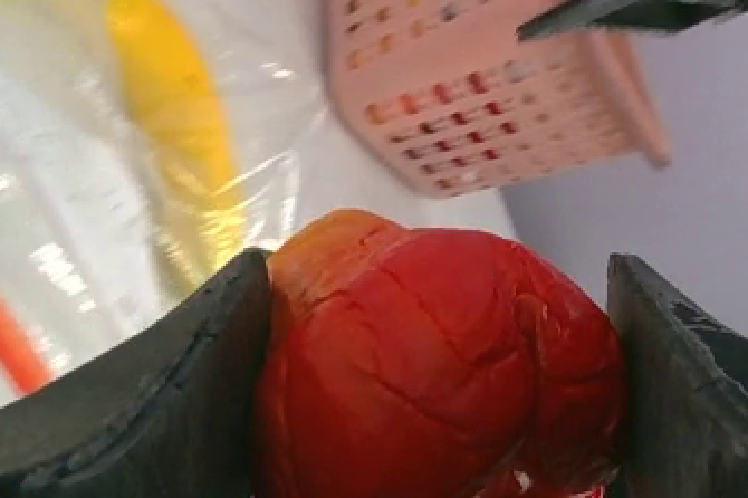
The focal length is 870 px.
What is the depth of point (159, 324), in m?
0.110
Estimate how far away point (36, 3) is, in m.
0.328
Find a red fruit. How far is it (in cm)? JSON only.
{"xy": [436, 458], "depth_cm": 10.8}
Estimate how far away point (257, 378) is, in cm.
12.2
